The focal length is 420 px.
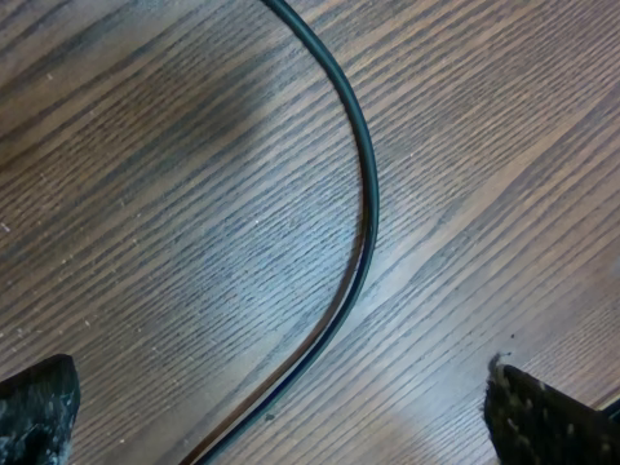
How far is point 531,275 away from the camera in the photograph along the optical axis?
20.7 cm

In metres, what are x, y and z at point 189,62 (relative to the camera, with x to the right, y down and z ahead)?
(-0.036, -0.051, 0.123)

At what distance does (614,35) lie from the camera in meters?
0.165

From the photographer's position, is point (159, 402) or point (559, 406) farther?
point (159, 402)

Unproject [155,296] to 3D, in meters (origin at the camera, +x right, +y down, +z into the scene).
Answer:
(-0.056, 0.023, 0.150)

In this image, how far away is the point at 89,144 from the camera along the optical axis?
0.123 m

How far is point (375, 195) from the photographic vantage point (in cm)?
15.7

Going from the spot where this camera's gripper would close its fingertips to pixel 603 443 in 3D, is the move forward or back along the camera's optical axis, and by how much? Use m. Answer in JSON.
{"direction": "back", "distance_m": 0.031}

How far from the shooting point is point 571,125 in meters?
0.177

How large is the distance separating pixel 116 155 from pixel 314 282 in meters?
0.086

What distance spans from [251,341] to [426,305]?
0.266 ft

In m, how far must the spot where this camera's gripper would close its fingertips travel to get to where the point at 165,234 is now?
0.072

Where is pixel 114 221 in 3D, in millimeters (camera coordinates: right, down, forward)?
(-64, -4, 134)

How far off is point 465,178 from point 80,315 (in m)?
0.154

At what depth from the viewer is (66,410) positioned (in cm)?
8.8

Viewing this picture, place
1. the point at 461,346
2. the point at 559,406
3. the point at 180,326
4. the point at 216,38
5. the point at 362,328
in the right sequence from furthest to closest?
the point at 461,346 > the point at 362,328 > the point at 180,326 > the point at 216,38 > the point at 559,406

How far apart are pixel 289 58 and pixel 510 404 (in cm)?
11.1

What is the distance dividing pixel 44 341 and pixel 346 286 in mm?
115

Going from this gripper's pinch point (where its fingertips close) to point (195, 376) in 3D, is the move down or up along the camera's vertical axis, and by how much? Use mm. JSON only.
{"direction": "down", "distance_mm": 25}

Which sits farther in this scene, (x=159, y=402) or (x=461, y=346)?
(x=461, y=346)

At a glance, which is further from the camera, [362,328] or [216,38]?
[362,328]

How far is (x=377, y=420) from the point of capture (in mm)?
216

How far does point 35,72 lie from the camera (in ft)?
0.366

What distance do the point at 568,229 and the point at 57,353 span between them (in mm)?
224

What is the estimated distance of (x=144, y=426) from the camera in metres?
0.172

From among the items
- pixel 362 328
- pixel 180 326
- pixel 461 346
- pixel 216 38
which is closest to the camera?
pixel 216 38

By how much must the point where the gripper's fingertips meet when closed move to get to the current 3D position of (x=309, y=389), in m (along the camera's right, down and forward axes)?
(0.005, 0.038, 0.098)
